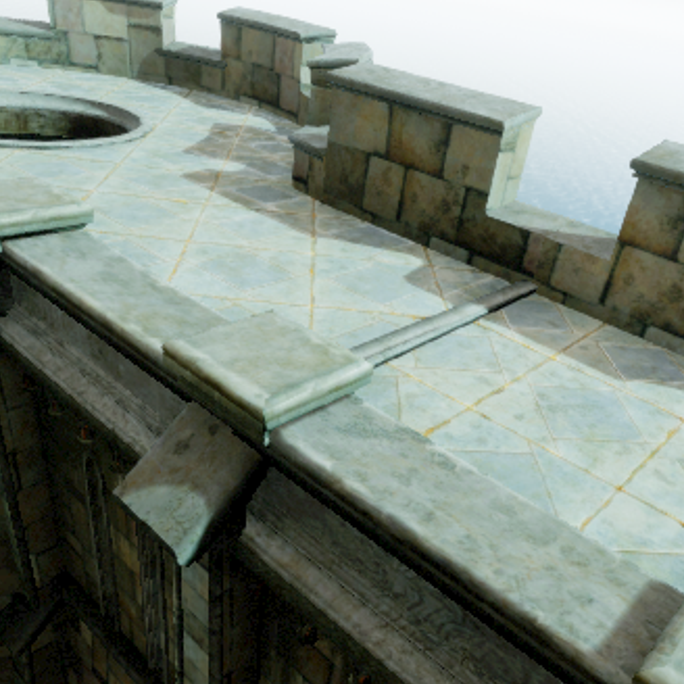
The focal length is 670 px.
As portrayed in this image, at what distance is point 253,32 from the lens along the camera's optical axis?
12929 millimetres

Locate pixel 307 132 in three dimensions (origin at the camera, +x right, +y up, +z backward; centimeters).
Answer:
(-40, 259, -877)

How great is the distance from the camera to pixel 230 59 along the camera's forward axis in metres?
13.5

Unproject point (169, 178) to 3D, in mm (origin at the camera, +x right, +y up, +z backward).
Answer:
(-2093, 1973, -8646)

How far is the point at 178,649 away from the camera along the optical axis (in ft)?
17.5

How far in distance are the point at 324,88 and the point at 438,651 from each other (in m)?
7.37

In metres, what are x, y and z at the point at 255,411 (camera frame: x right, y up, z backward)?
(-0.47, -0.41, -3.75)

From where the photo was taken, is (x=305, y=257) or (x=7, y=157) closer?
(x=305, y=257)

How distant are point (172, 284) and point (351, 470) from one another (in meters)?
2.62

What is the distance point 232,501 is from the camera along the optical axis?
4.08 metres

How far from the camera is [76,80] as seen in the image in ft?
44.0

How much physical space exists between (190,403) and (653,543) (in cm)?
303

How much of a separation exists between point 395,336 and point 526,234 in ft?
7.13

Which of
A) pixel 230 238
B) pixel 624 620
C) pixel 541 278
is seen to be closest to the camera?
pixel 624 620

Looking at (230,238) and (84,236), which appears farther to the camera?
(230,238)

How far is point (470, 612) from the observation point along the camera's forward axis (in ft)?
10.5

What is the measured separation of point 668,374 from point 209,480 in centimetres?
385

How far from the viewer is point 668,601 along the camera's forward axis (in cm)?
300

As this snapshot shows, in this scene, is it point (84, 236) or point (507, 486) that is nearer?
point (507, 486)

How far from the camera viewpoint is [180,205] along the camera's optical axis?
307 inches

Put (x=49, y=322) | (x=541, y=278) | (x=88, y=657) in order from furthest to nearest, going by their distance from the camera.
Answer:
(x=88, y=657) > (x=541, y=278) > (x=49, y=322)

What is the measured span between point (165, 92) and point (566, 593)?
12789mm

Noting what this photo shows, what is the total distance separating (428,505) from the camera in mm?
3454
